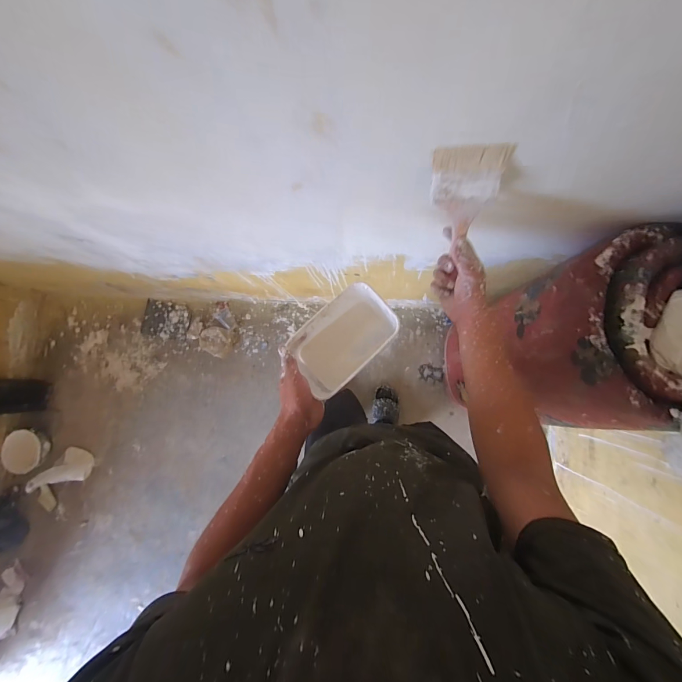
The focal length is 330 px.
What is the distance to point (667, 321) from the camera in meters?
0.552

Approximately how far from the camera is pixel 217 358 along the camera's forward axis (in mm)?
1527

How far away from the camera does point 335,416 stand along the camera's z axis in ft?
2.880

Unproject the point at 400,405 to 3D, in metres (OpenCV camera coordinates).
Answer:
(0.259, 0.279, 1.456)

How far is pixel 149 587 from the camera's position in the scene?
4.797 feet

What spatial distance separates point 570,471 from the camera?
117.1 centimetres

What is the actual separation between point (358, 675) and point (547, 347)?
661mm

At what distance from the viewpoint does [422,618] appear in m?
0.199

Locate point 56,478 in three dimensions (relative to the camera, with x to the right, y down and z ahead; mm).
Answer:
(-1273, 618, 1497)

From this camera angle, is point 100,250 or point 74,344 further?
point 74,344

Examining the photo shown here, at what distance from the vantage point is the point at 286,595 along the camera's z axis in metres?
0.215

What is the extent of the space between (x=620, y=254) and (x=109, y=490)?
6.537 ft

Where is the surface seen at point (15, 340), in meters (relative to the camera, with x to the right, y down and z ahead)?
(-1.520, -0.004, 1.565)

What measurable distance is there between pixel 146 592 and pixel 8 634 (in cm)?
60.4

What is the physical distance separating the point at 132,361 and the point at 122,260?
0.711 meters

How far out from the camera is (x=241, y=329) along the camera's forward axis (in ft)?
5.040

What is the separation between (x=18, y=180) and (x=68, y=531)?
1573 millimetres

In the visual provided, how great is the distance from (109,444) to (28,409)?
38.7cm

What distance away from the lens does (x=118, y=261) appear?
1.079m

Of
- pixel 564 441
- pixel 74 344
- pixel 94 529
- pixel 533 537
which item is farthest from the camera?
pixel 74 344

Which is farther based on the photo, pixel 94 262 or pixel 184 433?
pixel 184 433

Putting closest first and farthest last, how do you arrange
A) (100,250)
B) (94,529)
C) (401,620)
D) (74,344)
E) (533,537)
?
(401,620) < (533,537) < (100,250) < (94,529) < (74,344)

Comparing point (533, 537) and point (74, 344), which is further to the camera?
point (74, 344)
